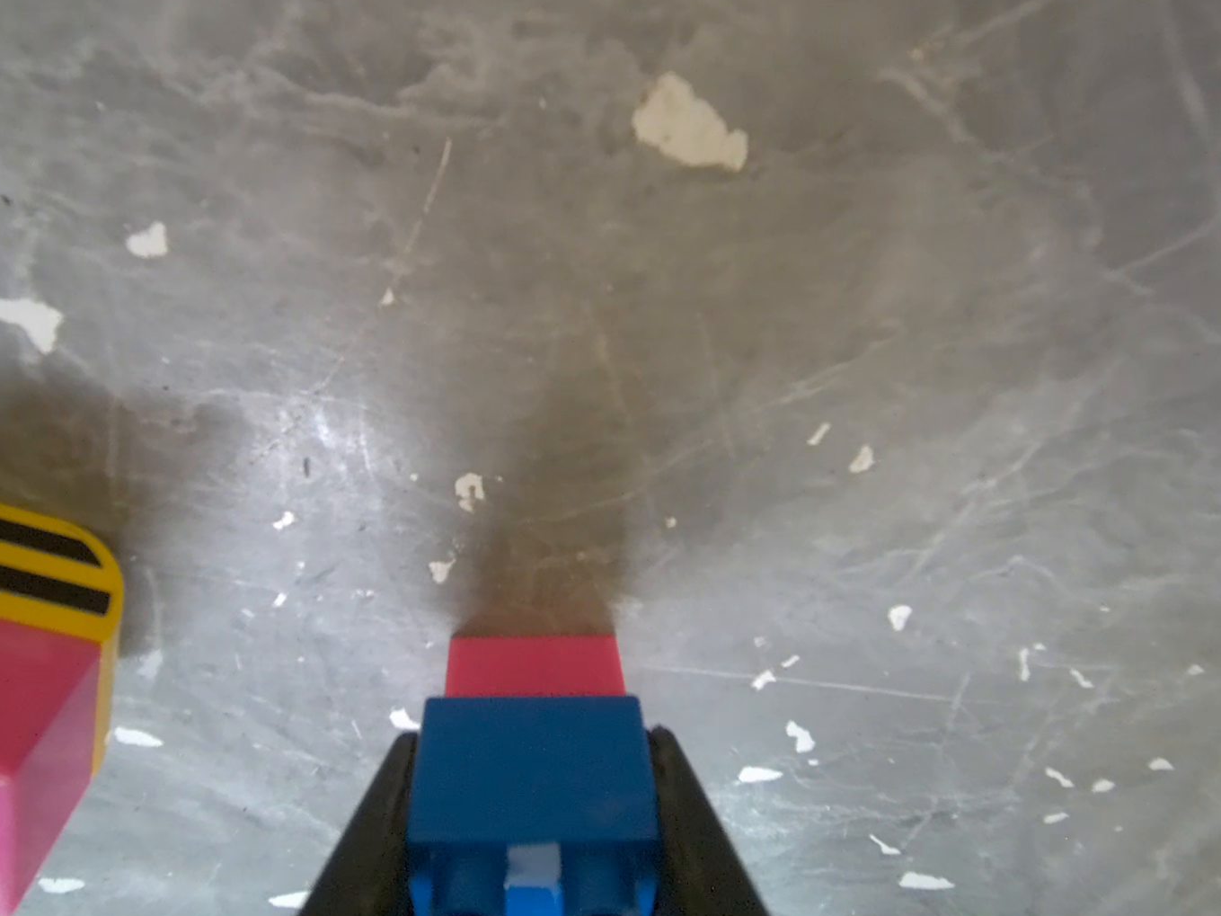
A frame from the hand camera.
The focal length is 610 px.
Prompt: Could you tell me how long the blue square lego brick near (530, 770) is in the real world? Use mm. No need to be exact. Reply in plain English.
Response: 30 mm or so.

